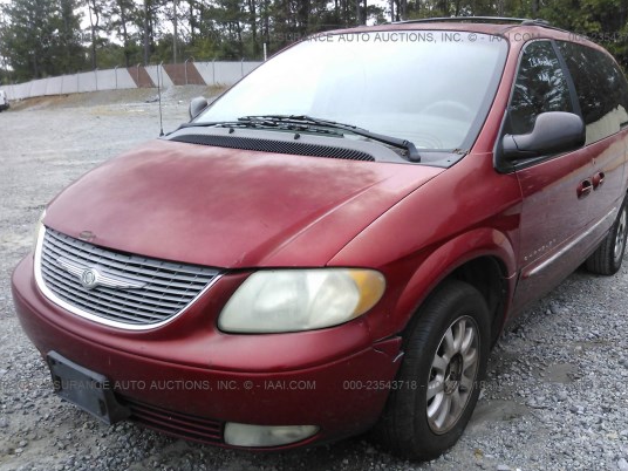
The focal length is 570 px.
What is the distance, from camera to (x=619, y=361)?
3185 millimetres

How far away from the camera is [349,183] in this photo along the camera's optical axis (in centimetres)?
217

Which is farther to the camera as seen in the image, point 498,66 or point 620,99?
point 620,99

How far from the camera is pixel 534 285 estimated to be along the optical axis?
291cm

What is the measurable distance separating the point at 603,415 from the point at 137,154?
8.30 feet

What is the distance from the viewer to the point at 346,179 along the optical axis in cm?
220

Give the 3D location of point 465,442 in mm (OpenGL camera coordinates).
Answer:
(659, -898, -2462)

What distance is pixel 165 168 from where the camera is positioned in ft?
8.14

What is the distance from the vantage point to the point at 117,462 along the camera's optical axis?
2.35 m

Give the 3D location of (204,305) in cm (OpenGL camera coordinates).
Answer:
(-35, -22, -184)

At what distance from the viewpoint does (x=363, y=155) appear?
94.9 inches

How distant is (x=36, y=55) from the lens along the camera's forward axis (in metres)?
71.8

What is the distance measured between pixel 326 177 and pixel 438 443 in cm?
116

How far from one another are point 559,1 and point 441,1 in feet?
43.2

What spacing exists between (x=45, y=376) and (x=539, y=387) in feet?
8.44

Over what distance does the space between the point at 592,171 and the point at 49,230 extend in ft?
9.62

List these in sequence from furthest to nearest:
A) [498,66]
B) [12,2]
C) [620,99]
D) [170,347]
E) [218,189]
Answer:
[12,2] → [620,99] → [498,66] → [218,189] → [170,347]

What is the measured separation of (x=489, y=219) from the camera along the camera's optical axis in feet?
7.67

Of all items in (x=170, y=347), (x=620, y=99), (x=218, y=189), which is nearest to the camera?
(x=170, y=347)

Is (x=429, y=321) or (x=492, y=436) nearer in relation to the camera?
(x=429, y=321)

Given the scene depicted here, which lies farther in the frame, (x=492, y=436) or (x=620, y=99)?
(x=620, y=99)

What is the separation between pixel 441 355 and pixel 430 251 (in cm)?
45

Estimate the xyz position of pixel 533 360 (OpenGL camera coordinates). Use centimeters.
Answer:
(125, -71, -321)
